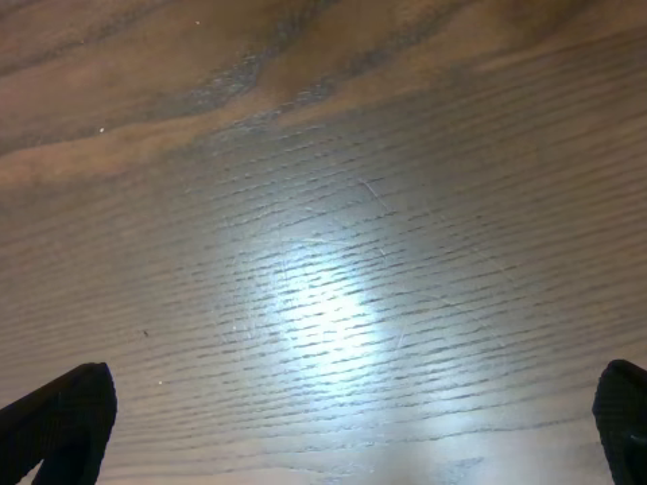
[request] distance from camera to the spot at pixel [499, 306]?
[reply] about 180mm
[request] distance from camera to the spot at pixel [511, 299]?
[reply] about 178mm
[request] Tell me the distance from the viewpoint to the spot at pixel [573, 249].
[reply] about 165mm
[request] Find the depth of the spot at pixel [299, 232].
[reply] about 182mm
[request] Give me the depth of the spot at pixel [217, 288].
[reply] about 199mm
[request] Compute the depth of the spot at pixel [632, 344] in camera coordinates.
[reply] about 176mm
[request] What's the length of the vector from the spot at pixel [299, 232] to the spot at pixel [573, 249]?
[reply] about 110mm
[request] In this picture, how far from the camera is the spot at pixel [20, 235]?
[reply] about 205mm
